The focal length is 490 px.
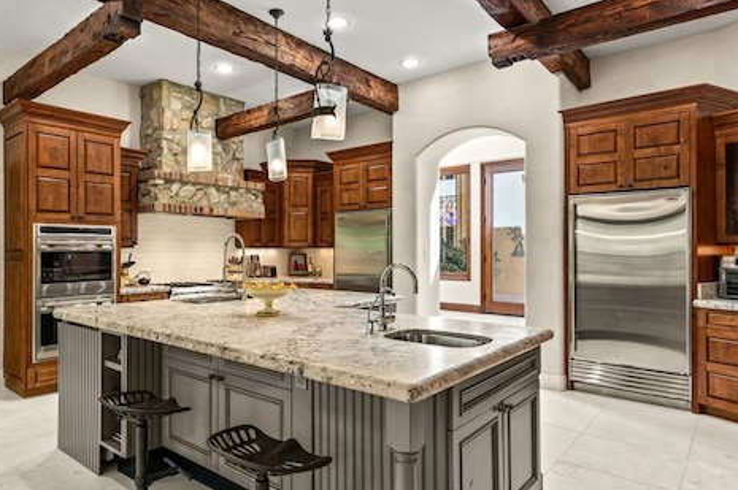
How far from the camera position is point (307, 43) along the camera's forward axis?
15.1ft

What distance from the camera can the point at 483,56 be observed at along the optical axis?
5266mm

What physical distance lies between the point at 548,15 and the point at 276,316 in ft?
10.6

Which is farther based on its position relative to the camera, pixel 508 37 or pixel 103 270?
pixel 103 270

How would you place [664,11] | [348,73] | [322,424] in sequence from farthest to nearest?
[348,73] > [664,11] > [322,424]

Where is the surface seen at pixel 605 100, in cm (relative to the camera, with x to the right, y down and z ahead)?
(234, -145, 518)

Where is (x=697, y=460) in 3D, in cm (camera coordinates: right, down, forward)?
(211, 140, 348)

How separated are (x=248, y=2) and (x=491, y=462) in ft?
11.8

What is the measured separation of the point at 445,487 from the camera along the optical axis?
1.92m

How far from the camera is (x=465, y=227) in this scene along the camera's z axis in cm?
911

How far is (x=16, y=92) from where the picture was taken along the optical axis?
14.5 feet

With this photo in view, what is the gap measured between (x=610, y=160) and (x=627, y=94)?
83cm

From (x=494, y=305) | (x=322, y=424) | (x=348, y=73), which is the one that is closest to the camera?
(x=322, y=424)

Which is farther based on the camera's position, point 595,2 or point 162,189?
point 162,189

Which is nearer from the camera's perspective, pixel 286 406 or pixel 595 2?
pixel 286 406

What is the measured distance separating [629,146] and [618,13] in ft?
4.53

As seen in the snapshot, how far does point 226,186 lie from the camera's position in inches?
253

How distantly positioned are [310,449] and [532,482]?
46.4 inches

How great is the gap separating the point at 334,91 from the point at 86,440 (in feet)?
8.86

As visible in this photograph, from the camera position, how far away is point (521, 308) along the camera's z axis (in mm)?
8501

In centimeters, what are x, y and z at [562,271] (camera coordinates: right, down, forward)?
(186, 26, 505)

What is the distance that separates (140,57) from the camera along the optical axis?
4.92m

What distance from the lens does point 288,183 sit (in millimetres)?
7465
